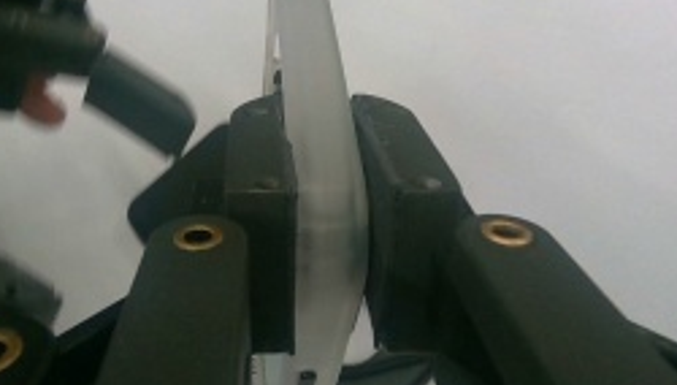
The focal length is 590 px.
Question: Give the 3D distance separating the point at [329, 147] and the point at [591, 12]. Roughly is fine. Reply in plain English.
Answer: Looks like 26 centimeters.

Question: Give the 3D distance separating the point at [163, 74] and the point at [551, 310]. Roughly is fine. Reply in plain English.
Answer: Looks like 33 centimeters.

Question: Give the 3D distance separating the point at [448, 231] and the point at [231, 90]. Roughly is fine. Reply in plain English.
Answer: Looks like 27 centimeters.

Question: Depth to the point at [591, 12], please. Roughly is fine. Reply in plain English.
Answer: Roughly 30 centimeters.

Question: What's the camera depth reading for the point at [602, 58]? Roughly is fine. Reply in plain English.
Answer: Somewhere near 29 centimeters.

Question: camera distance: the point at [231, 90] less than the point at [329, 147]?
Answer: Nope.

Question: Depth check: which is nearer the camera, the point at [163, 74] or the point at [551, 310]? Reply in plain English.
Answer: the point at [551, 310]

